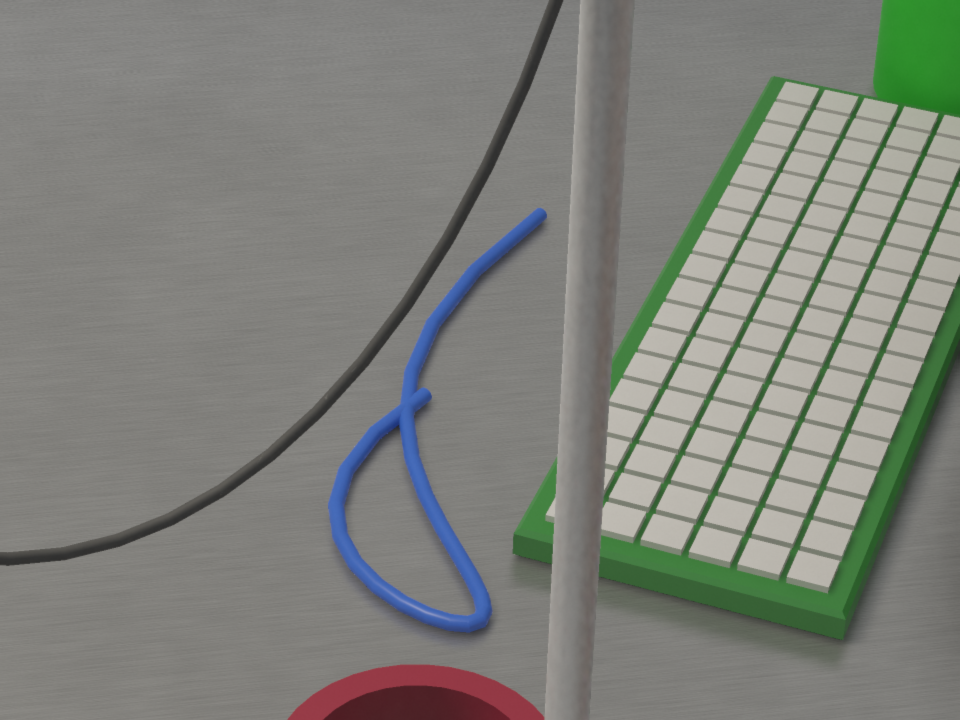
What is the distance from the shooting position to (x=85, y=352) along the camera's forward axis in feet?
3.932

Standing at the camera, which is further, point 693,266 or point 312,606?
point 693,266

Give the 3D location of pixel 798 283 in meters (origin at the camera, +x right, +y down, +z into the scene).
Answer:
(0.135, -0.032, 1.220)

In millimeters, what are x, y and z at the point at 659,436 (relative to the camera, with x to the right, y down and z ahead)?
(71, 30, 1135)

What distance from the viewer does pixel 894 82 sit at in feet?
4.442

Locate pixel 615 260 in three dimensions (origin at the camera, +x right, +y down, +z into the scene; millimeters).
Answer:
(34, -25, 726)

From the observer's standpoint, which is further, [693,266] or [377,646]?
[693,266]

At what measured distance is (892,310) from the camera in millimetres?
1206

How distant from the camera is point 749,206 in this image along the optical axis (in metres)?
1.266

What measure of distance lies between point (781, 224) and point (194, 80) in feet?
0.986

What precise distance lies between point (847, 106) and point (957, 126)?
5.1cm

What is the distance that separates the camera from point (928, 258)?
4.059ft

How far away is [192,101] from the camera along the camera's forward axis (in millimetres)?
1356

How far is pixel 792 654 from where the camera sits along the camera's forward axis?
1.061 metres

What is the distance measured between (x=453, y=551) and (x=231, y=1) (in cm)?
43.5

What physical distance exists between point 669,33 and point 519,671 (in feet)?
1.522

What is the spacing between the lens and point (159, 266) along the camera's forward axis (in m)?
1.249

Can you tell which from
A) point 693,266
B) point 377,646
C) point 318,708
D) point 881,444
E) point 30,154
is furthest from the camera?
point 30,154

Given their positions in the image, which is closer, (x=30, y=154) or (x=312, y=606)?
(x=312, y=606)

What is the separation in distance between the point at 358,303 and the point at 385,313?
1.4 centimetres

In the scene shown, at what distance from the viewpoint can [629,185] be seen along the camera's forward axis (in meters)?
1.308

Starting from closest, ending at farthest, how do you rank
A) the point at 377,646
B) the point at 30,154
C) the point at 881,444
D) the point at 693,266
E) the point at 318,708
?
the point at 318,708 < the point at 377,646 < the point at 881,444 < the point at 693,266 < the point at 30,154
